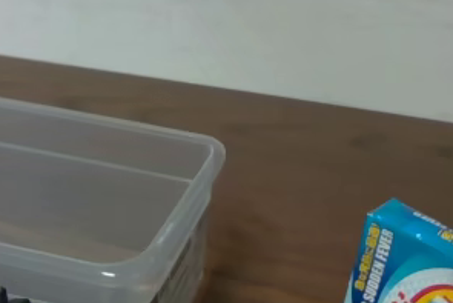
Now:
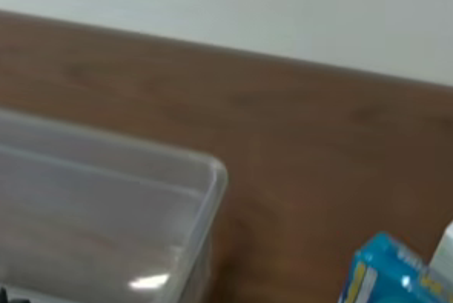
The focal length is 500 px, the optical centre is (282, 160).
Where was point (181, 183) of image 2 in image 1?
[175, 168]
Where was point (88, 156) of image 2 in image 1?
[76, 140]
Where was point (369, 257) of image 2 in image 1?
[382, 217]
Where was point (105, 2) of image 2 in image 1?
[101, 44]
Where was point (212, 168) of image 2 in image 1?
[210, 147]
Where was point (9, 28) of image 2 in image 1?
[4, 68]
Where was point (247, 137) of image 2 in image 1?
[242, 159]
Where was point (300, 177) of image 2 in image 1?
[298, 194]
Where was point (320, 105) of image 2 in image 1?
[315, 134]
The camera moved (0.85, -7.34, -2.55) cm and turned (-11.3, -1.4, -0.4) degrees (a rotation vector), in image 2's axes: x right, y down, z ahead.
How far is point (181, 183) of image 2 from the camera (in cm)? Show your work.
Match in image 1: (175, 168)
Lens distortion: small
Without the rotation = (175, 168) rotated by (11.3, 1.4, 0.4) degrees = (186, 68)
Shift in y = 68 - 183 = -115 px
Pixels from centre = 68 - 160 = -92 px
Depth = (focal length · move down - pixels from centre · move ahead) / shift = (500 · (-7.34) - (-92) · (-2.55)) / (-115) = (-3670 - 234.6) / (-115) = -3904.6 / (-115) = 34.0 cm
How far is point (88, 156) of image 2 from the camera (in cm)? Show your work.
Match in image 1: (76, 140)
Lens distortion: small
Without the rotation = (76, 140) rotated by (11.3, 1.4, 0.4) degrees = (85, 38)
Shift in y = 38 - 156 = -118 px
Pixels from centre = 38 - 160 = -122 px
Depth = (focal length · move down - pixels from centre · move ahead) / shift = (500 · (-7.34) - (-122) · (-2.55)) / (-118) = (-3670 - 311.1) / (-118) = -3981.1 / (-118) = 33.7 cm
